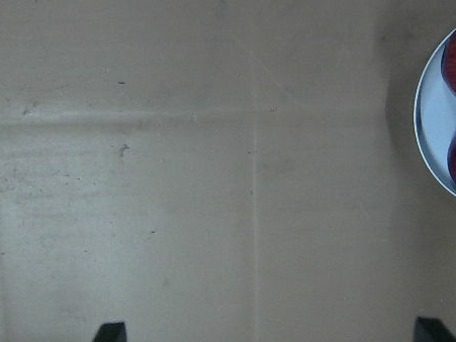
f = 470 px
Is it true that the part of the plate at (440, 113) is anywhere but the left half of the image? yes
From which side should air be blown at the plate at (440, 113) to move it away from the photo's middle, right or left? left
